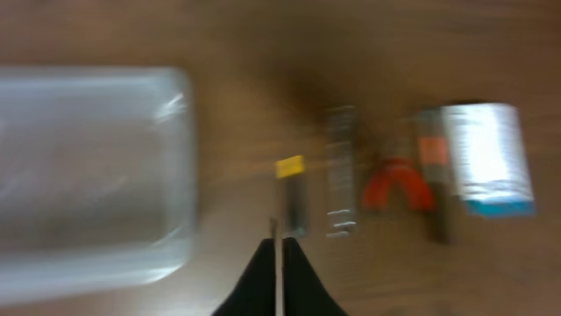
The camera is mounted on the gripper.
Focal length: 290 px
Question: In this wrist-cam shot, is the white-and-blue box seen at (487, 158) right of the fingers? Yes or no?
Answer: Yes.

Question: Please report the distance between the lens and the white-and-blue box seen at (487, 158).
Answer: 40 cm.

